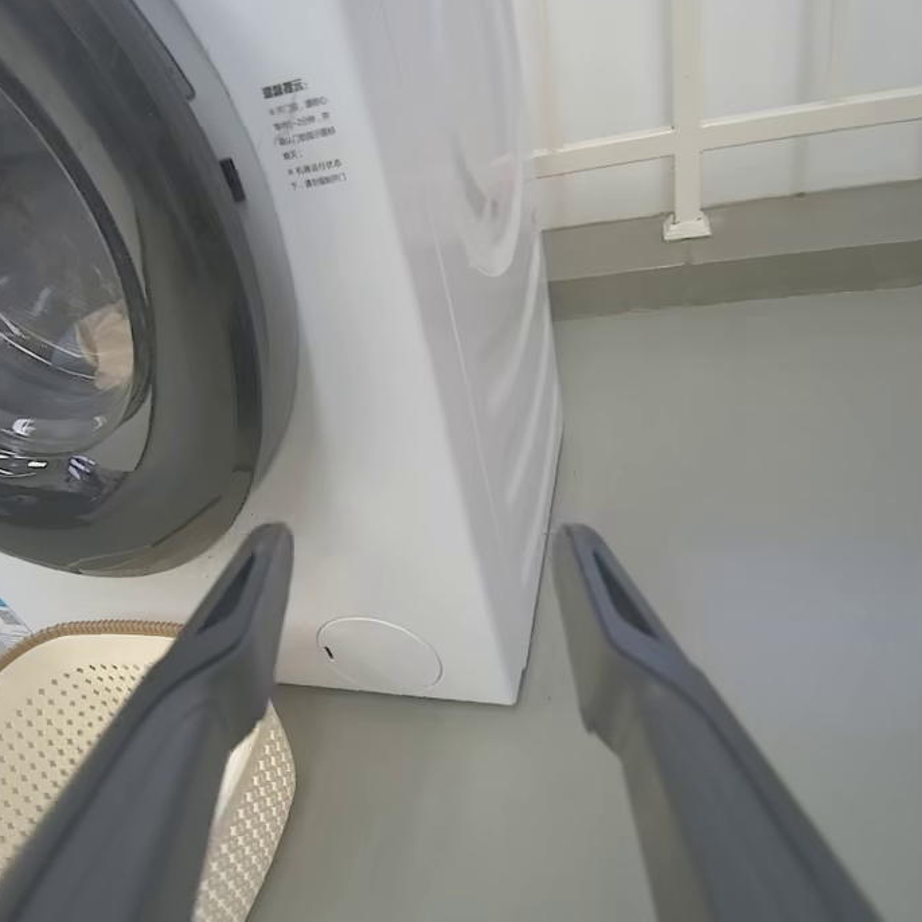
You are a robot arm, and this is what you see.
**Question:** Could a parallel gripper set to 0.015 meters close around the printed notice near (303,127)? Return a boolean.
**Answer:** false

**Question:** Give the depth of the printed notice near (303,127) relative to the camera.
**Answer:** 30.3 centimeters

